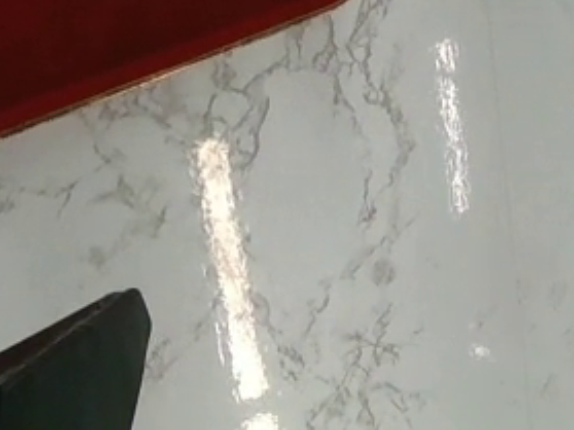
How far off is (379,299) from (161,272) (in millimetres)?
108

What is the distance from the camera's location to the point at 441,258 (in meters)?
0.403

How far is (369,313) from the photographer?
391mm

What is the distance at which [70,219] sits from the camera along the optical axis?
1.096ft

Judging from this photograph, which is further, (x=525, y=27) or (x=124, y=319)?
(x=525, y=27)

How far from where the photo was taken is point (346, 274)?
384 millimetres

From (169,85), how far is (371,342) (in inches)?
6.13

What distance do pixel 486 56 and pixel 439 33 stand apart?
0.098 ft

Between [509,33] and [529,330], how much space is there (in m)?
0.160

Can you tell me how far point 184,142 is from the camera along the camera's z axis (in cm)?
34.7

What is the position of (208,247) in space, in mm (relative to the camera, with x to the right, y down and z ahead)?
(-33, 14, 357)

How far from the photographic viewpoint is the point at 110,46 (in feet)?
1.079

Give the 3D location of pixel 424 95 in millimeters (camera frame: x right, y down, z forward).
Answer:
(67, -58, 388)

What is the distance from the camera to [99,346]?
129 mm

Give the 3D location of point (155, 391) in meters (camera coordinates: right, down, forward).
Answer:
(-0.056, 0.076, 0.356)

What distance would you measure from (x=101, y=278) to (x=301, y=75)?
123mm

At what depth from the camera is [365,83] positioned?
37.5 cm

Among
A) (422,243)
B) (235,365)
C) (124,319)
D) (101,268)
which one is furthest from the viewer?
(422,243)

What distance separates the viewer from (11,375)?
0.105 m

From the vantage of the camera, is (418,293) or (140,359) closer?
(140,359)

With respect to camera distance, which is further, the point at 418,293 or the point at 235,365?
the point at 418,293

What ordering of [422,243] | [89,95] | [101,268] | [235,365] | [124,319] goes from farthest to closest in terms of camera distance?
1. [422,243]
2. [235,365]
3. [101,268]
4. [89,95]
5. [124,319]

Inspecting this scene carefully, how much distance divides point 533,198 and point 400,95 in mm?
99
